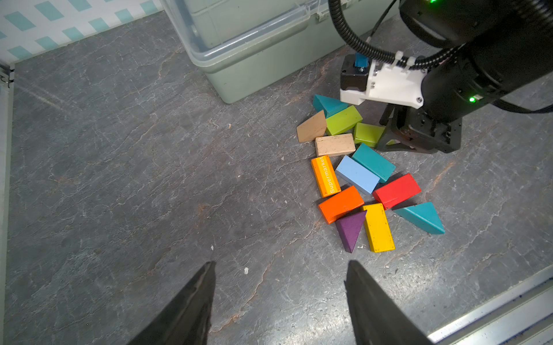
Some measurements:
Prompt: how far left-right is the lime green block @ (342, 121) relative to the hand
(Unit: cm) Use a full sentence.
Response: I need to move sideways to line up with the lime green block @ (342, 121), and the move is 10.6 centimeters right.

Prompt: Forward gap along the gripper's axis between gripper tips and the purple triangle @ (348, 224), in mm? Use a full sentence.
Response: The purple triangle @ (348, 224) lies ahead of the gripper tips, along the gripper axis, by 135 millimeters.

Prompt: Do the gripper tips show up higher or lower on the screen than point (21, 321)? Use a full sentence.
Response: In the 2D image, the gripper tips appear higher than point (21, 321).

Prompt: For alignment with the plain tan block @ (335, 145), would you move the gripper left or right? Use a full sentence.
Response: Relative to the gripper, the plain tan block @ (335, 145) is on the right.

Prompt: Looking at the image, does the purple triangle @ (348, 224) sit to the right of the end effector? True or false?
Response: true

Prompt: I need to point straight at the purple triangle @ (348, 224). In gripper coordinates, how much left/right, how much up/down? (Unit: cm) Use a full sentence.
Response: The sideways and vertical offset from the gripper's axis to the purple triangle @ (348, 224) is 9.3 centimeters right and 9.2 centimeters down.

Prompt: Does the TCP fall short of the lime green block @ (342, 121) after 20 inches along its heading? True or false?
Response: false

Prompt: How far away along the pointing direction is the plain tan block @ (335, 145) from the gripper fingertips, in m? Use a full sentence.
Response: In the gripper's forward direction, the gap from the tips to the plain tan block @ (335, 145) measures 0.228 meters.

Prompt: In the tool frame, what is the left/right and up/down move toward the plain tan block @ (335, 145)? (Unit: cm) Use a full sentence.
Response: To line the gripper up with the plain tan block @ (335, 145) in its own frame, it should move 9.0 centimeters right and 2.2 centimeters down.

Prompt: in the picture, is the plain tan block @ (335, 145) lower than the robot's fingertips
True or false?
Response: False.

